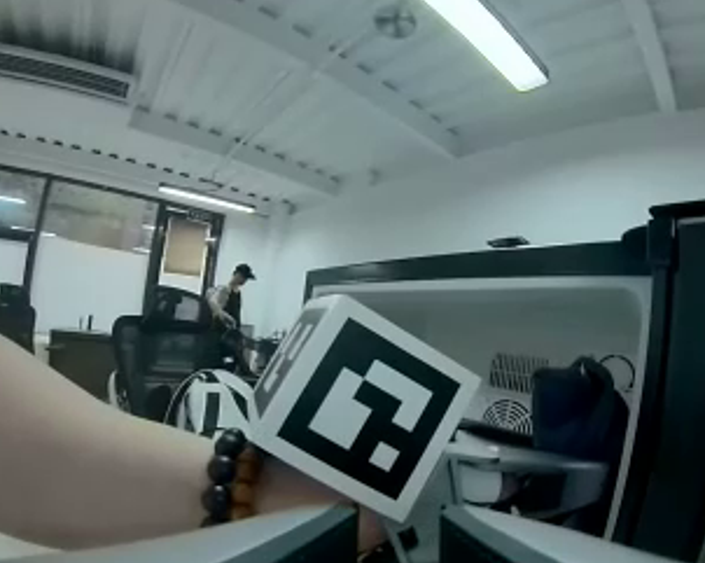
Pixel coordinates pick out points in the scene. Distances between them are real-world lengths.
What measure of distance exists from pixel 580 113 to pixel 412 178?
1.659 m

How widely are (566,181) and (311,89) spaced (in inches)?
78.93

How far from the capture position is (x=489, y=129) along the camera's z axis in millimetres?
2746

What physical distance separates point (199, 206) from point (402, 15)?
3.758 m

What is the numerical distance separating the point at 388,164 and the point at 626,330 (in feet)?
12.051

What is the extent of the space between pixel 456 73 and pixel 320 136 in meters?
1.526

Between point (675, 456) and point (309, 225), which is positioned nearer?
point (675, 456)

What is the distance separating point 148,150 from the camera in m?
3.780

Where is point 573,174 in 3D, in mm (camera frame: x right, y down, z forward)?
(1471, -779, 2116)

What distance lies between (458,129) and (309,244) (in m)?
2.437

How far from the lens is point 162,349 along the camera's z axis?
4.156 ft

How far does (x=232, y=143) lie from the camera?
11.865ft

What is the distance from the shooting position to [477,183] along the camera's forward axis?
9.149 ft

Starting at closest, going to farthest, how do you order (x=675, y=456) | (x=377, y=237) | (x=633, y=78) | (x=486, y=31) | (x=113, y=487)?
(x=675, y=456), (x=113, y=487), (x=486, y=31), (x=633, y=78), (x=377, y=237)

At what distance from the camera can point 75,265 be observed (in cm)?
379.1

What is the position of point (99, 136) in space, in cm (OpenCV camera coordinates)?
(-276.0, -162.9, 343.9)

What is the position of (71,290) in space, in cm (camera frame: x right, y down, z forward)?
(-337.9, 1.1, 375.3)

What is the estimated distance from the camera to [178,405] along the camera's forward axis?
1.142 metres

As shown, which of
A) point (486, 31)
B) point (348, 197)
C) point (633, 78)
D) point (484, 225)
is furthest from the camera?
point (348, 197)

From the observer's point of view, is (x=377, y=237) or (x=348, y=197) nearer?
(x=377, y=237)

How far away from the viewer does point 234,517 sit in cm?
12.9

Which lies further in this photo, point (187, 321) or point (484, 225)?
point (484, 225)

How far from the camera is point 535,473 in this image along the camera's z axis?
13.1 centimetres
